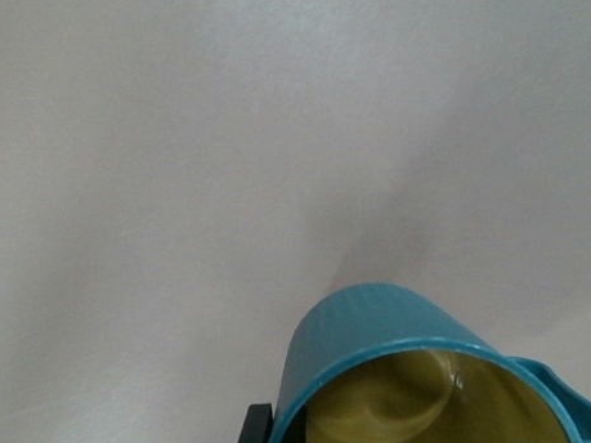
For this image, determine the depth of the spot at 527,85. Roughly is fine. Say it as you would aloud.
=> Two hundred twenty-seven millimetres
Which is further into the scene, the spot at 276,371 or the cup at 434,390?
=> The spot at 276,371
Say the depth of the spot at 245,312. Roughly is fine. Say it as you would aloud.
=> Two hundred forty-three millimetres
